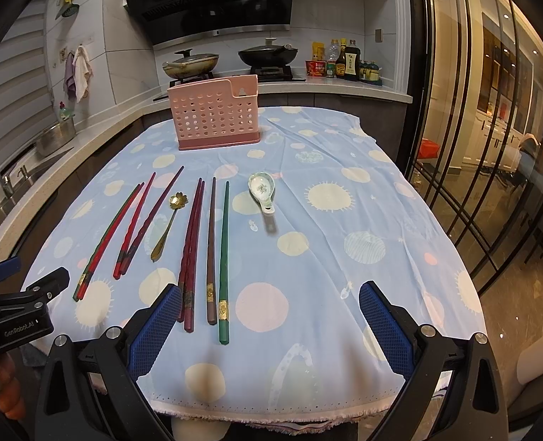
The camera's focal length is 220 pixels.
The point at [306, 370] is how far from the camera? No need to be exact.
0.14 m.
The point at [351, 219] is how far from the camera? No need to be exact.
0.26 m.
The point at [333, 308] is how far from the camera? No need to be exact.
0.18 m.
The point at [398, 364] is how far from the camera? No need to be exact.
0.06 m.
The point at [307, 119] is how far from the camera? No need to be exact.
0.57 m.
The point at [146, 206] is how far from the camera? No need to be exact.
0.30 m.
